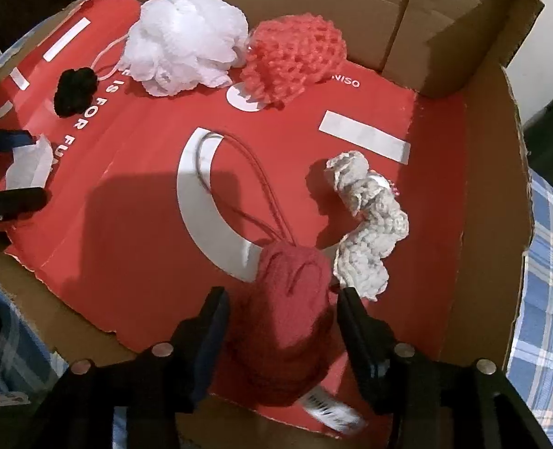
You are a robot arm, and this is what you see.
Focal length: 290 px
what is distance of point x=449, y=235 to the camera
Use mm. The range from the camera to point x=449, y=235 is 133 mm.
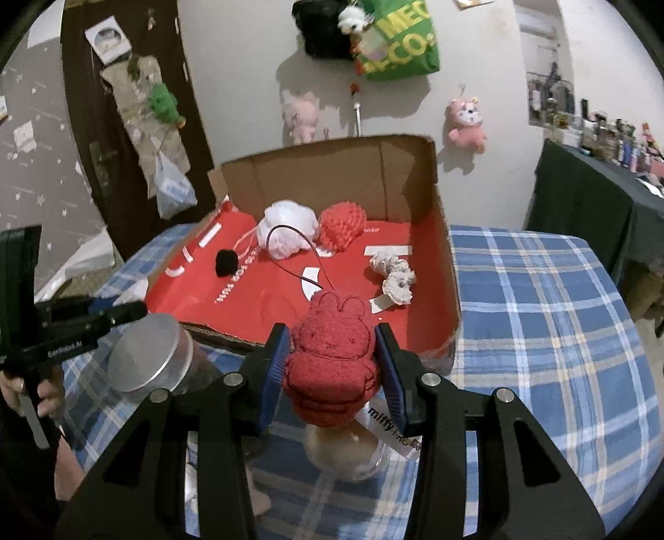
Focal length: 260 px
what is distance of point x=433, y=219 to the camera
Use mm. The range from the camera to point x=433, y=219 is 326 mm.
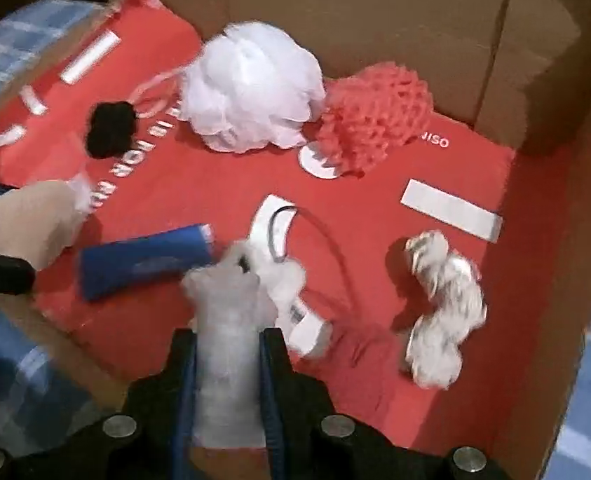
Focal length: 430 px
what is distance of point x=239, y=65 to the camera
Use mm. The range from the camera to point x=239, y=65 is 231 mm.
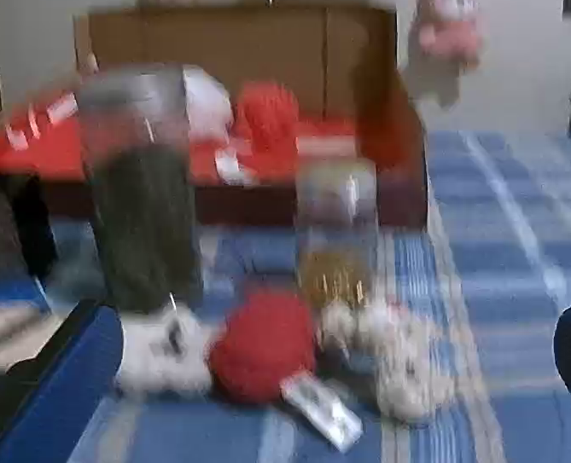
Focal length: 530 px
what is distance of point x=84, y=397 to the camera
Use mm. The range from the camera to point x=84, y=397 is 96 mm.
